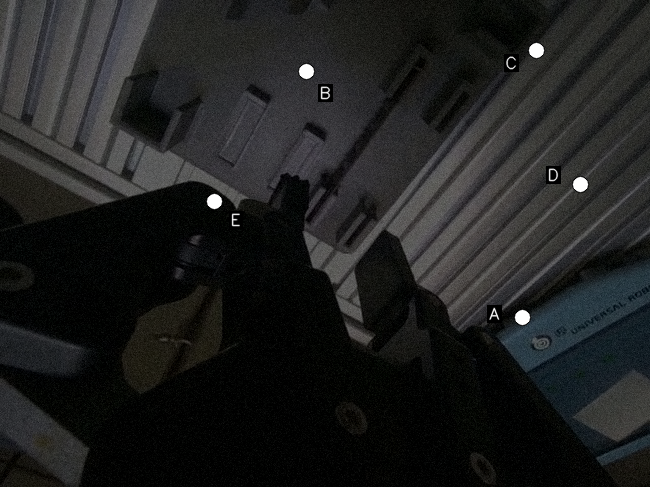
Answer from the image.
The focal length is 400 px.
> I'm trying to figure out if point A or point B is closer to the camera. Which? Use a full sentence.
Depth-wise, of point A and point B, the nearer is point B.
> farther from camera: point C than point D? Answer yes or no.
no
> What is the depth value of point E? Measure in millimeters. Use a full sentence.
In this image, the depth of point E is roughly 105mm.
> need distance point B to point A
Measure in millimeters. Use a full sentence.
A string stretched from point B to point A would measure 266mm.
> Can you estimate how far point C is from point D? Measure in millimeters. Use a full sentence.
The distance of point D from point C is about 109mm.
